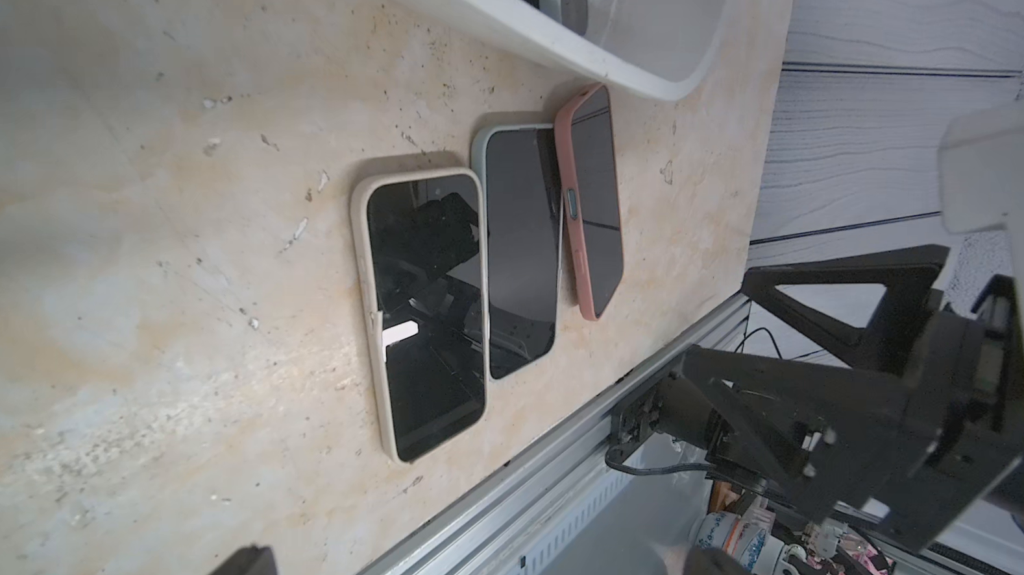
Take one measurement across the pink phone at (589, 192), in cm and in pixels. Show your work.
Actual size ≈ 15.8 cm
Edge pixels: (579, 92), (602, 313)
Size in the image = √((602 - 579)² + (313 - 92)²) = 222 px
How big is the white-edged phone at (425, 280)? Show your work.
Actual size ≈ 14.6 cm
Edge pixels: (413, 172), (444, 440)
Size in the image = √((444 - 413)² + (440 - 172)²) = 270 px
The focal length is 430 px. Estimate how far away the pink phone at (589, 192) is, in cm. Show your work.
Distance = focal length × actual size / size in the image = 430 × 15.8 / 222 = 30.6 cm
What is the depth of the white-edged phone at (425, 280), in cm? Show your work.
Distance = focal length × actual size / size in the image = 430 × 14.6 / 270 = 23.3 cm
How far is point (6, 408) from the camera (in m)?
0.137
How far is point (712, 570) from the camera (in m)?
0.079
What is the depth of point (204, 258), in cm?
16.5
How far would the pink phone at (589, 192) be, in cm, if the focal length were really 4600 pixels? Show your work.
Distance = focal length × actual size / size in the image = 4600 × 15.8 / 222 = 327.4 cm
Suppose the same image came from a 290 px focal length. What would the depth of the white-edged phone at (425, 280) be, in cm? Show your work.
Distance = focal length × actual size / size in the image = 290 × 14.6 / 270 = 15.7 cm
